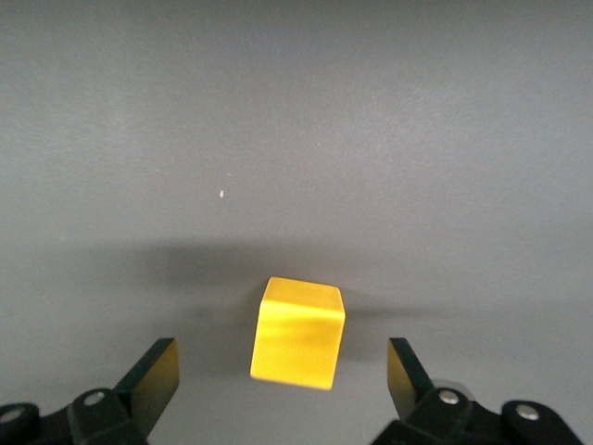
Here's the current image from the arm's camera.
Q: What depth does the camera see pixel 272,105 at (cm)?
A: 23.4
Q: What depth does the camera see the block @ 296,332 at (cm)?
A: 20.2
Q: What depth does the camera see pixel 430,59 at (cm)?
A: 22.9
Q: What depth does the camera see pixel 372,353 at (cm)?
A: 25.5
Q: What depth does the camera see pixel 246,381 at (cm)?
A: 25.9
